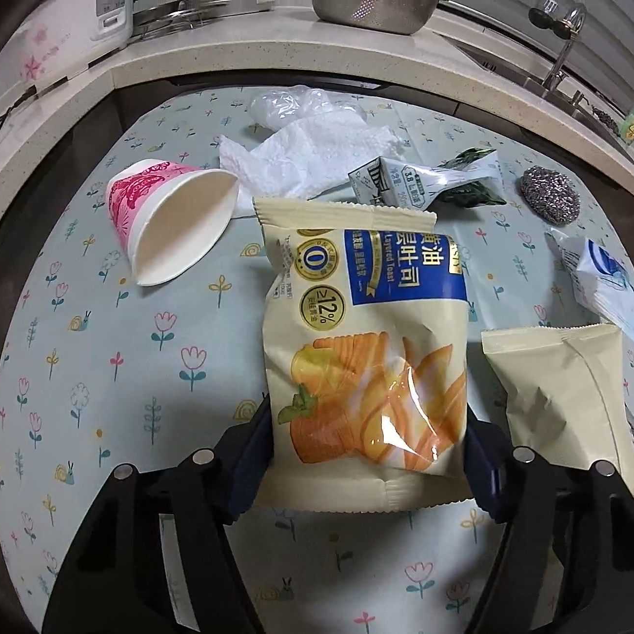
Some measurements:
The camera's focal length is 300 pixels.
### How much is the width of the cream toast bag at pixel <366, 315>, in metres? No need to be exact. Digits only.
0.07

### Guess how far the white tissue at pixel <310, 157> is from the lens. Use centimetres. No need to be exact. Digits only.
21

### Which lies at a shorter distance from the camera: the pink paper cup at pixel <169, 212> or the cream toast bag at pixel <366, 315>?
cream toast bag

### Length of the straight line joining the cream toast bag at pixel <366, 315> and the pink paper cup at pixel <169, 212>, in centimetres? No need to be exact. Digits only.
12

